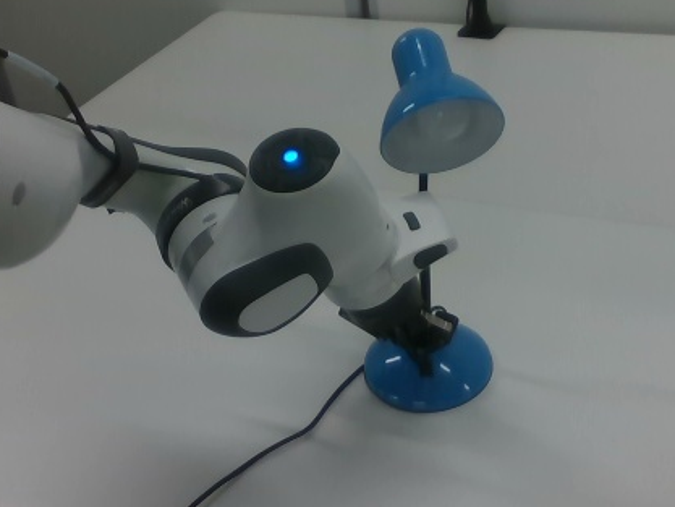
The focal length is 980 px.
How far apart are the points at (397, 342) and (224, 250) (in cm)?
29.1
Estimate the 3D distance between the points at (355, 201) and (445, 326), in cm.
22.0
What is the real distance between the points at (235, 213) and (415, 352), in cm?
31.6
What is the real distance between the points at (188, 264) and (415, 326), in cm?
25.3
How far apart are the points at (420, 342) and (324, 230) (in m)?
0.262
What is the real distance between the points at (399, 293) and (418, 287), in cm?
4.0
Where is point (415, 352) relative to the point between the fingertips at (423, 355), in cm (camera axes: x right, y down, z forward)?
-1.1, -0.7, -3.3
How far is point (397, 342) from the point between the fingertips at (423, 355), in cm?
5.3
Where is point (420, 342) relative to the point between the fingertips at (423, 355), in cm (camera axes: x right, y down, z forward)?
-0.8, -1.9, -5.0
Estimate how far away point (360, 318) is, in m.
0.903
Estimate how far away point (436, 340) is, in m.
0.947
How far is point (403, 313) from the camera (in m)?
0.905
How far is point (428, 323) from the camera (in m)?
0.936
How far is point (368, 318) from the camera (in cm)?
89.8
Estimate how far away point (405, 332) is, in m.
0.949
